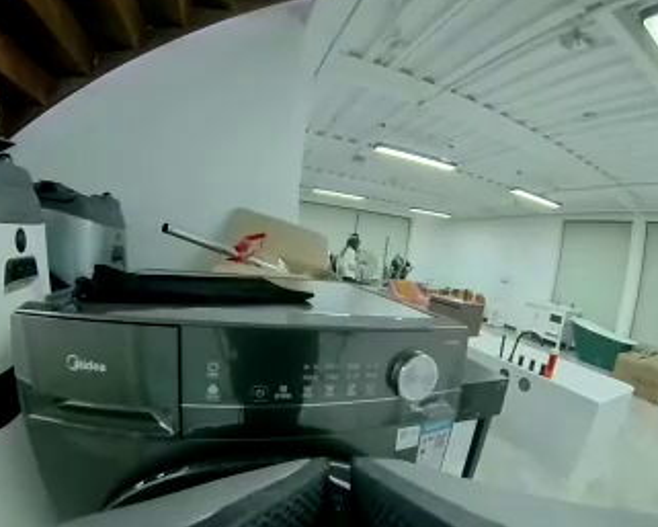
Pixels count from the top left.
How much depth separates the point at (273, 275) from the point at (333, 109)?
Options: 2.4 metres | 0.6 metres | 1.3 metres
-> 2.4 metres
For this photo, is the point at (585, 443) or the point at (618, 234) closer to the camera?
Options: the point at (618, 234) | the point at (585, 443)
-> the point at (585, 443)
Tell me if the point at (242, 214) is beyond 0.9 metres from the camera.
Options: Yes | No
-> Yes
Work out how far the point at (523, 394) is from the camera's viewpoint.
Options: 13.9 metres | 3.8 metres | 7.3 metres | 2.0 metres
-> 2.0 metres
